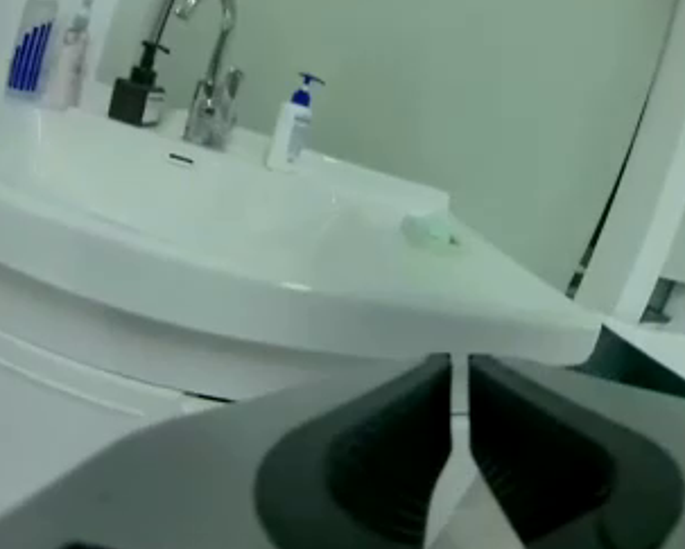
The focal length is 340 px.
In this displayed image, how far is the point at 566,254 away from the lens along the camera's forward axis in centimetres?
106.6

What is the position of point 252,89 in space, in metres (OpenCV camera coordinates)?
(-0.236, -0.420, 0.759)

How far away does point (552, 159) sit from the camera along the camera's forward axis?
2.925 ft

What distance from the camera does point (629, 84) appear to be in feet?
2.54

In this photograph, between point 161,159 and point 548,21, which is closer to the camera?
point 161,159

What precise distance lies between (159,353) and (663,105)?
4.873 ft

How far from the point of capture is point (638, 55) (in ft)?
2.37

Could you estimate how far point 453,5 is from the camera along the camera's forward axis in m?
0.67

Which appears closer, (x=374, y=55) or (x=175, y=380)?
(x=175, y=380)

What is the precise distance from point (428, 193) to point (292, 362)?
51.2 centimetres

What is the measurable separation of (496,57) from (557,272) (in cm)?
80.7

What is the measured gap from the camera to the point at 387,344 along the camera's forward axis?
0.848 ft

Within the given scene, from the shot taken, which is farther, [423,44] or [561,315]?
[423,44]

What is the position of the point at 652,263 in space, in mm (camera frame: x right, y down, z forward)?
(1088, 20, 909)

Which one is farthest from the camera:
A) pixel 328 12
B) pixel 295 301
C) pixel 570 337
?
pixel 328 12

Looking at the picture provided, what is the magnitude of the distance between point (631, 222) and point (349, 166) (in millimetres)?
1026

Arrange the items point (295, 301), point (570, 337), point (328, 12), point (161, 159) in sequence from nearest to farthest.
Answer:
point (295, 301), point (570, 337), point (161, 159), point (328, 12)

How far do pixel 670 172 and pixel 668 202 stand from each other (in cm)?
11.1

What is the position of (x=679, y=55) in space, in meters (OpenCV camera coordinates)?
(1.172, -0.757, 0.651)

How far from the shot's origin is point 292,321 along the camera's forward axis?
0.24 metres

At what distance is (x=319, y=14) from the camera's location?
0.68m

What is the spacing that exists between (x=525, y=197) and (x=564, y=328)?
0.81 m

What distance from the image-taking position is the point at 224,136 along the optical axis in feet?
1.93
